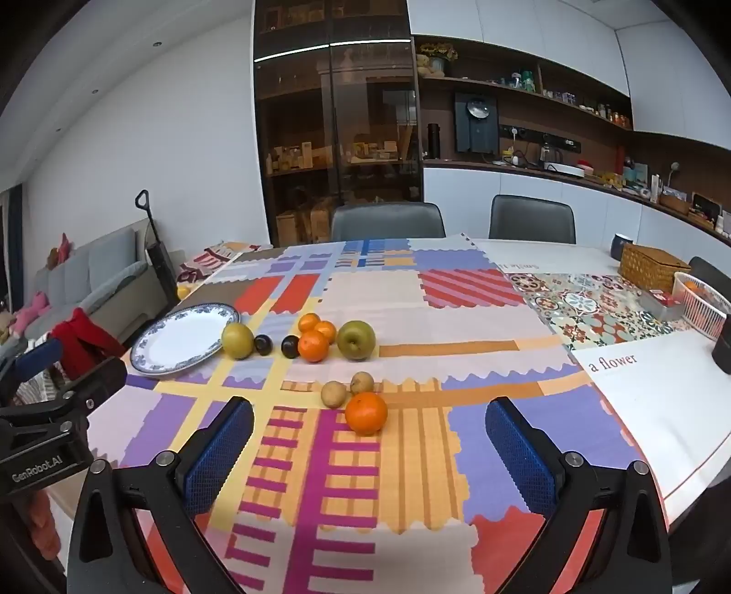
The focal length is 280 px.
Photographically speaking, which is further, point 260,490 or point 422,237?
point 422,237

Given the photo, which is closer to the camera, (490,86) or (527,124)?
(490,86)

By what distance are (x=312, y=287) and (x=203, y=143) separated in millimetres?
1736

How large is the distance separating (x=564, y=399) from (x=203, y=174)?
2150mm

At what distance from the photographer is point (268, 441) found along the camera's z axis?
248 mm

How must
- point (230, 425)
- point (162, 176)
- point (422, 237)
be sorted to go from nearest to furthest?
1. point (230, 425)
2. point (422, 237)
3. point (162, 176)

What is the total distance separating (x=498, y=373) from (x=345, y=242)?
0.64 metres

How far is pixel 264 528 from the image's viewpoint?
16.8 centimetres

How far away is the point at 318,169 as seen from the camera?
1.33 meters

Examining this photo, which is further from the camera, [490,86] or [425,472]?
[490,86]

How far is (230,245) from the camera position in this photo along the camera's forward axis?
165.3 centimetres

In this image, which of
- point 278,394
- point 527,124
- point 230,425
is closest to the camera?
point 230,425

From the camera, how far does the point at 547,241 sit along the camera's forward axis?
897 millimetres

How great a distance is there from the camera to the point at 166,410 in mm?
274

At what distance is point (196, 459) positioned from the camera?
2.46 inches

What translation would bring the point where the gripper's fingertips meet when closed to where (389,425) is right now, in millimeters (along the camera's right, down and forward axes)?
(18, 72, 135)

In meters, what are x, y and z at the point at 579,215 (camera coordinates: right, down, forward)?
(1.174, -0.560, 1.188)

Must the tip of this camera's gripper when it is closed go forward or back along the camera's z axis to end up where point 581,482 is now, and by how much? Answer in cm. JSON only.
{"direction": "back", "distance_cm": 8.0}

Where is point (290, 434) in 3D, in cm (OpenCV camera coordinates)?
(-7.9, 11.9, 25.6)

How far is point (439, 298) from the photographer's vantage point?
489 mm

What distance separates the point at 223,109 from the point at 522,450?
2121 mm

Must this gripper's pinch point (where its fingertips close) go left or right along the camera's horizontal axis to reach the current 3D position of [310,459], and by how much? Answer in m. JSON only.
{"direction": "left", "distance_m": 0.055}

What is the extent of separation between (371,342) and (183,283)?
1.45 meters

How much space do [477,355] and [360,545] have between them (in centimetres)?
26.6

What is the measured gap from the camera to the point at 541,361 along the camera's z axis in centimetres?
32.0

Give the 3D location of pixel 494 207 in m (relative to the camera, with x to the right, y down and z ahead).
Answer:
(0.473, -0.408, 0.942)

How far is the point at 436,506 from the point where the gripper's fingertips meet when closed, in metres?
0.14
